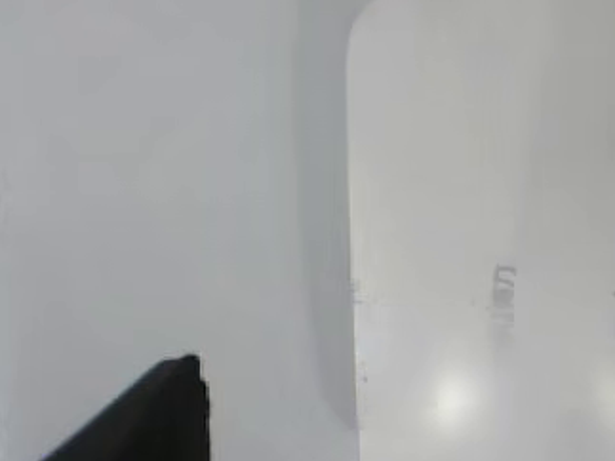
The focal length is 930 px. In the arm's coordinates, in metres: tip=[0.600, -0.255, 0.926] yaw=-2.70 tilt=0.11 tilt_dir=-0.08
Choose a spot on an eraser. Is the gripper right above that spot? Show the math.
Eraser: at (509, 265)
Spot straight below the gripper: (461, 217)
Offset right in the picture: about 0.010 m
Offset up in the picture: about -0.010 m
Picture right, in the arm's axes = (cos(yaw), sin(yaw)) = (cos(-2.70), sin(-2.70)) = (-0.904, -0.427)
Picture up, in the arm's axes = (-sin(yaw), cos(yaw)) = (0.427, -0.904)
Move = offset right * picture right + offset up * picture up = 0.010 * (-0.904, -0.427) + (-0.010) * (0.427, -0.904) = (-0.013, 0.005) m
Goal = tip + move = (0.600, -0.255) + (-0.013, 0.005) = (0.587, -0.250) m
Length of the move = sqrt((-0.013)^2 + 0.005^2) = 0.014 m
Lined up (within 0.02 m)? 0.014 < 0.02, so yes
